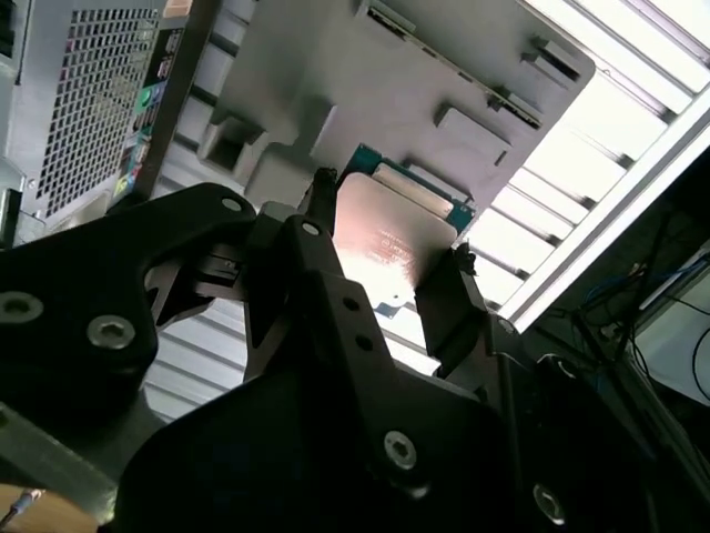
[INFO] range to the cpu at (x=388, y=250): 15.4 centimeters
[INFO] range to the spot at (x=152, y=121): 31.3 centimeters
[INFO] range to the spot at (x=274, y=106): 31.9 centimeters
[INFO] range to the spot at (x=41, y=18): 15.3 centimeters
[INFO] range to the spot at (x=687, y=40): 29.3 centimeters
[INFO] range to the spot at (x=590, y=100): 31.3 centimeters
